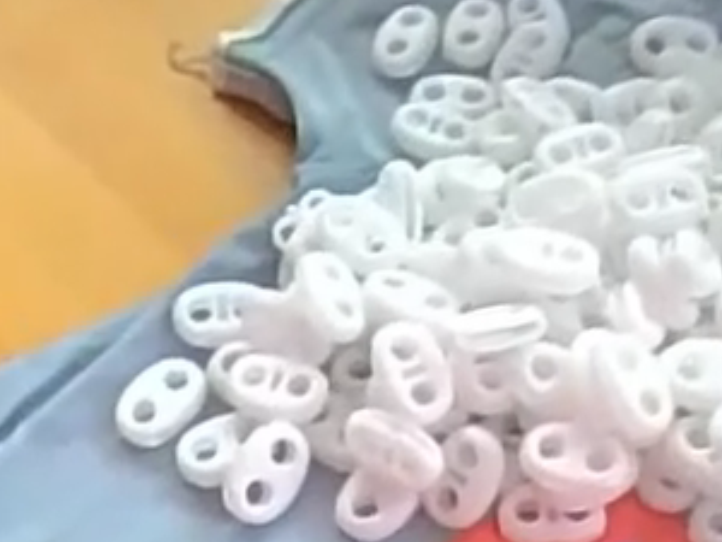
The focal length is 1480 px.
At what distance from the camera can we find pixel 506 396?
313mm

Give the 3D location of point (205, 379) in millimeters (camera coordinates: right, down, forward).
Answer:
(-35, 25, 337)

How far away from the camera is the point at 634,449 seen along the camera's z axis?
303 mm

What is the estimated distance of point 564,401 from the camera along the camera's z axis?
0.31 meters

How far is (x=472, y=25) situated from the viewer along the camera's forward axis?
1.276ft

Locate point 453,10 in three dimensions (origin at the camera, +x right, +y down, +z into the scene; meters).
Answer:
(0.025, -0.068, 0.392)

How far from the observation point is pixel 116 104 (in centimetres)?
40.5

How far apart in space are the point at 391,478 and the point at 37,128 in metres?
0.15

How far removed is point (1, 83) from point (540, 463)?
19.1cm

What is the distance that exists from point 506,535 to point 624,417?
38 mm

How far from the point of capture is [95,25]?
0.41 meters

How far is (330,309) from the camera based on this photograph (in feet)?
1.07

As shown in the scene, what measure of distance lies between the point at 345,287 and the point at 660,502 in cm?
8.3

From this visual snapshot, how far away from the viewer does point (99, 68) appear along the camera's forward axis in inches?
15.94

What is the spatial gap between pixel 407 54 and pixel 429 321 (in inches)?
3.74

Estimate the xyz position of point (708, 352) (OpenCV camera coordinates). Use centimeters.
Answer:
(7.3, 1.7, 30.6)

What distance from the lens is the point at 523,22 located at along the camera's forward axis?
15.18 inches
